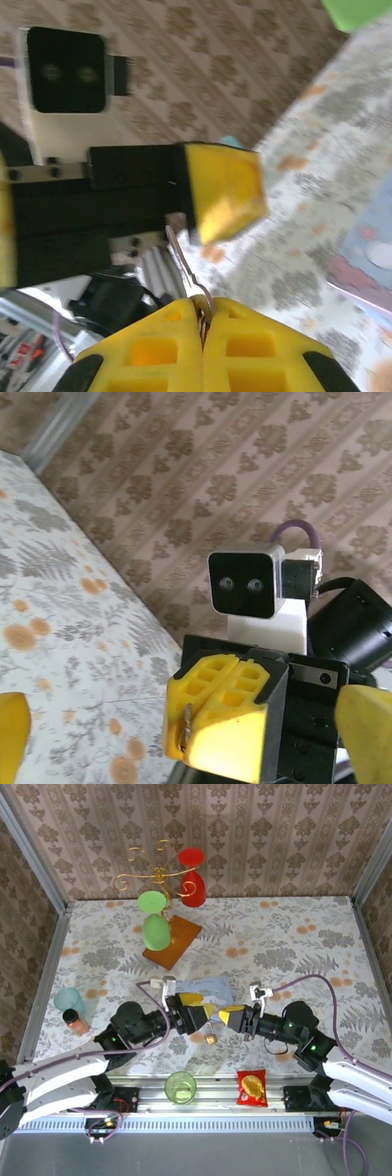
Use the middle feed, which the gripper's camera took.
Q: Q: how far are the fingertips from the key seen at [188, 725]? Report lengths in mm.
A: 41 mm
